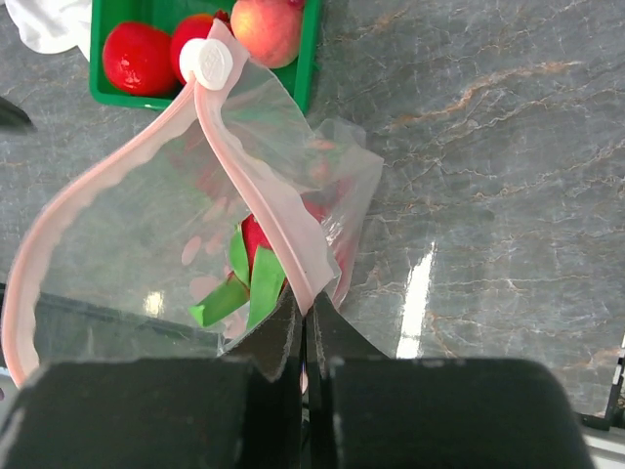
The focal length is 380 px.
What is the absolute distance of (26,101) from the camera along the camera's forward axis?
515mm

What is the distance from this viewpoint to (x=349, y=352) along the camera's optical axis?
80 millimetres

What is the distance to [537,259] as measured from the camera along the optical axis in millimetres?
375

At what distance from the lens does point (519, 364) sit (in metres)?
0.034

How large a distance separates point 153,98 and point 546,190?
40.2cm

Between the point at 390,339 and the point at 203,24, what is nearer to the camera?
the point at 203,24

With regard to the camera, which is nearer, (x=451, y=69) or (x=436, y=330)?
(x=451, y=69)

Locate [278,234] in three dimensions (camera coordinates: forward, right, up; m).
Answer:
(0.093, -0.008, 0.000)

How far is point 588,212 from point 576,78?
12.4 centimetres

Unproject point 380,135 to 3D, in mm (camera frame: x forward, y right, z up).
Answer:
(399, 73, 105)

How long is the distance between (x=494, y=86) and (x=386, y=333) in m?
0.276

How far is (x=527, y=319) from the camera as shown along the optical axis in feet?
1.261

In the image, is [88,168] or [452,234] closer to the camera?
[452,234]

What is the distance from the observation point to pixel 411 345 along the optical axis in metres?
0.419

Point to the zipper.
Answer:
(256, 186)

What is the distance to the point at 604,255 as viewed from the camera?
35.9 cm

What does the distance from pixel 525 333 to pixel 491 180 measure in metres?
0.160

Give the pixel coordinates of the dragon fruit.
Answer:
[252,237]

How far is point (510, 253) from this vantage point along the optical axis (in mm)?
381
